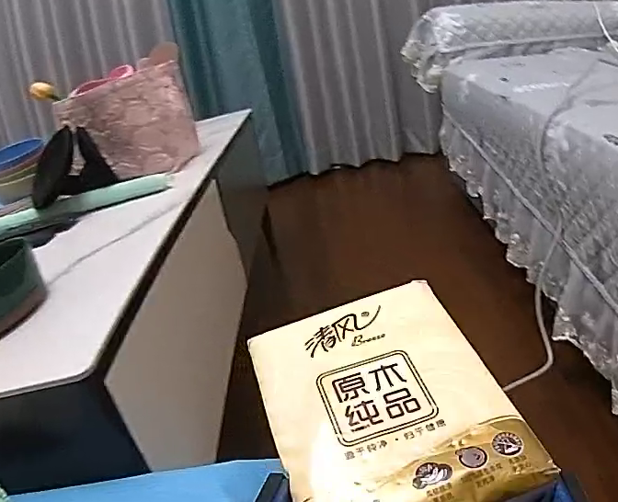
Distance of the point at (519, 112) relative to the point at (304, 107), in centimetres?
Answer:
about 130.0 cm
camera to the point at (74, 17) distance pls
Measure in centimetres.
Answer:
about 198.4 cm
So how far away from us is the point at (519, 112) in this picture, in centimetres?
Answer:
about 93.6 cm
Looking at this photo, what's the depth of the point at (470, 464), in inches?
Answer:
about 4.0 in
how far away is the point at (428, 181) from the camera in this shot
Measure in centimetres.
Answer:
about 193.2 cm
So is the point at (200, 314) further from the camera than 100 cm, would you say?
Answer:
no
